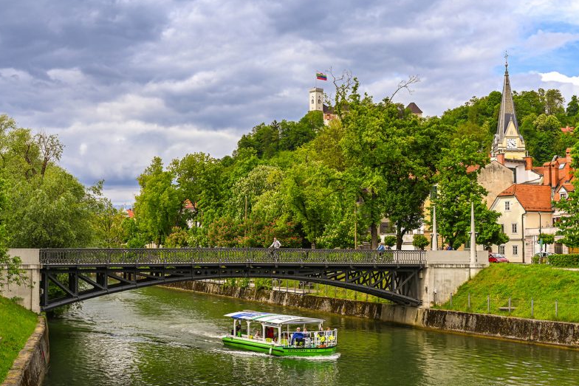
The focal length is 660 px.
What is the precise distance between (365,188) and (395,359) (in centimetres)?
2657

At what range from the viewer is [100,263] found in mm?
43480

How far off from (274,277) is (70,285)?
14924 millimetres

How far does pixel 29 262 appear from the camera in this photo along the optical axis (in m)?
42.1

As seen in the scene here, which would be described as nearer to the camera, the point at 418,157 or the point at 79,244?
the point at 79,244

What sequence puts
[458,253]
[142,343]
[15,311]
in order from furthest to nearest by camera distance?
[458,253] → [142,343] → [15,311]

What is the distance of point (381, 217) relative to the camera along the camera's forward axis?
2627 inches

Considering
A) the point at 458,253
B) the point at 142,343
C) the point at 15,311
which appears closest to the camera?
the point at 15,311

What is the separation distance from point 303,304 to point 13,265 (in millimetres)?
46374

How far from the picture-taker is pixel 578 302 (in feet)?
160

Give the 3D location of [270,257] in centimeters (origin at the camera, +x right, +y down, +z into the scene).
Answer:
(-147, 507, 5154)

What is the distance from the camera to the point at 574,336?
45.8 meters

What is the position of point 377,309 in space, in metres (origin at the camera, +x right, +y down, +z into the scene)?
(8.38, 11.18, 63.40)

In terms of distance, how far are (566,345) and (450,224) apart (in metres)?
19.9

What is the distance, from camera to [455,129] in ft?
233

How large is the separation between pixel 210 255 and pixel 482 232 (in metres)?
27.9

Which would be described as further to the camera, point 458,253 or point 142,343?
point 458,253

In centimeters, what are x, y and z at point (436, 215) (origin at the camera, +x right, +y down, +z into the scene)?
(1428, 223, 6459)

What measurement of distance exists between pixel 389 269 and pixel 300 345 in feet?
53.4

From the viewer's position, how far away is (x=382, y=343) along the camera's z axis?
49192mm

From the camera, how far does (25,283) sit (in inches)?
1630

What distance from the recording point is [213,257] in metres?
49.5
